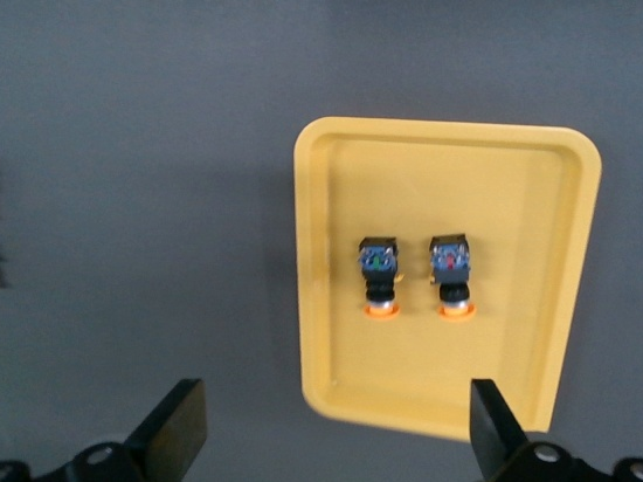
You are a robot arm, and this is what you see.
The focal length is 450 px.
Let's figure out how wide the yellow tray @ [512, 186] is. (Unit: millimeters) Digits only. 265
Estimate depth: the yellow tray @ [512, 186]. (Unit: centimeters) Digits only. 41.7
